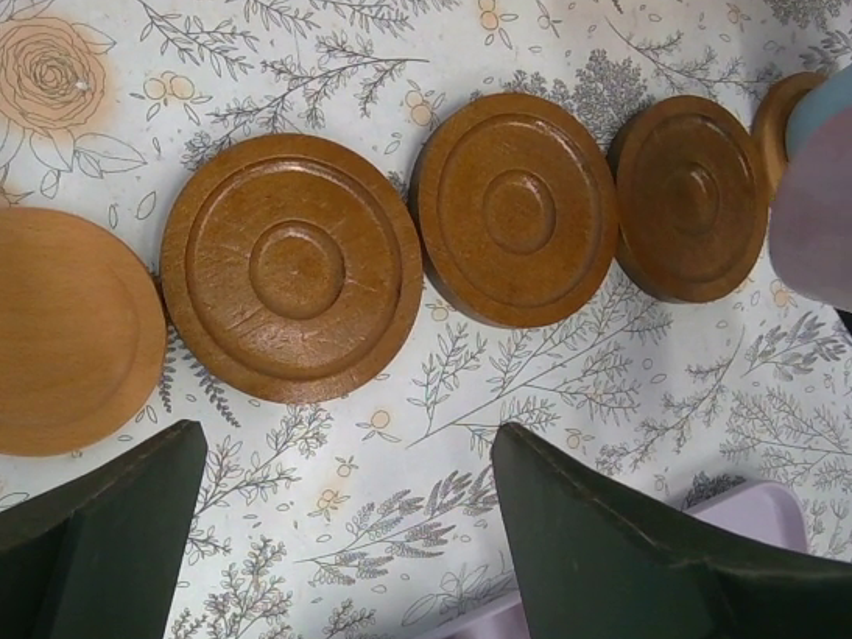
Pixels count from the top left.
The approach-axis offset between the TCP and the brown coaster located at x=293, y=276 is 10.4cm.
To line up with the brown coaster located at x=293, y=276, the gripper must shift left.
